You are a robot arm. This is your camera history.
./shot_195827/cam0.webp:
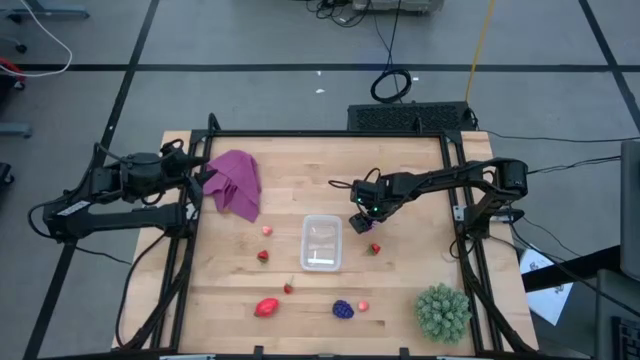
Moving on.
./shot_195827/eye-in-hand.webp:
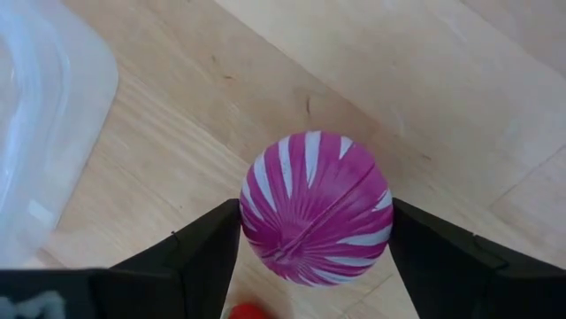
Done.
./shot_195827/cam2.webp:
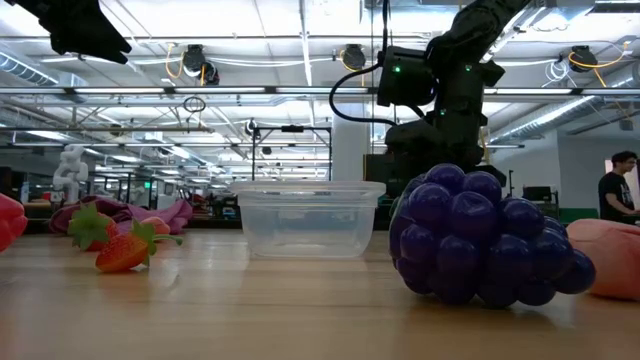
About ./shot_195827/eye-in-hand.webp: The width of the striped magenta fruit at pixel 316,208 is 1.9 inches.
